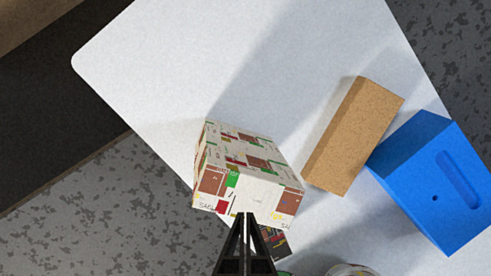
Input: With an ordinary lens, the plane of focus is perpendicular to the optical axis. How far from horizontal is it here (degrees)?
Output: 19
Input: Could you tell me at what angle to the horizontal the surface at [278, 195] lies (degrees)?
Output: 0
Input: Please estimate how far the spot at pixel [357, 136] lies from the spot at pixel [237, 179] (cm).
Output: 17.3
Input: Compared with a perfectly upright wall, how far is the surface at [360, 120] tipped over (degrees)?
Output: 90
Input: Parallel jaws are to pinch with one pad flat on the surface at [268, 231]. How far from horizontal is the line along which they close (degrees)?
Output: 0
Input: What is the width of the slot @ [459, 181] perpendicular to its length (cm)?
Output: 1.6
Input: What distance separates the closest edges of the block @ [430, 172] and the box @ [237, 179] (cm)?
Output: 10.9
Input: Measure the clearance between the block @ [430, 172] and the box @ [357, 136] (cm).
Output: 0.6
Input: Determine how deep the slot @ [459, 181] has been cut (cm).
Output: 0.4
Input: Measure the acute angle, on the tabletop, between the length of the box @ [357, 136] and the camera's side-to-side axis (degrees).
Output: 63
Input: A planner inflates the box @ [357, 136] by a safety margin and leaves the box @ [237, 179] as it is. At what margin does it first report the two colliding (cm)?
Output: 4.7
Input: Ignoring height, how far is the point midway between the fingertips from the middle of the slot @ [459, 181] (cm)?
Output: 24.9
